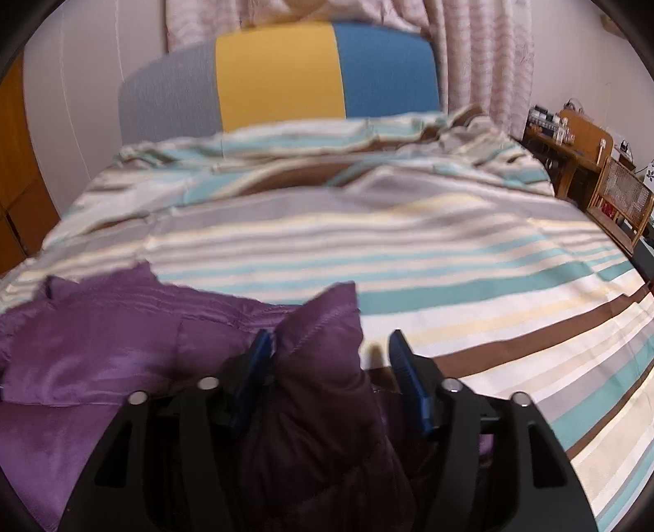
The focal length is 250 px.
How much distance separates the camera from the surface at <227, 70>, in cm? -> 56.0 centimetres, roughly.
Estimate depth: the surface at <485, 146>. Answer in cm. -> The surface at <485, 146> sits about 56.0 centimetres away.
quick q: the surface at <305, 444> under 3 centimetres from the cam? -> no
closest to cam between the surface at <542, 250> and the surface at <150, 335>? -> The surface at <150, 335>.
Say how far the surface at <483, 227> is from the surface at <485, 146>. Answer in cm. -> Just about 57.6 centimetres.
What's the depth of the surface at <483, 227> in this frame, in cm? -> Around 18.9 centimetres.
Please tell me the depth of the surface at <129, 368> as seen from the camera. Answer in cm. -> About 9.4 centimetres.
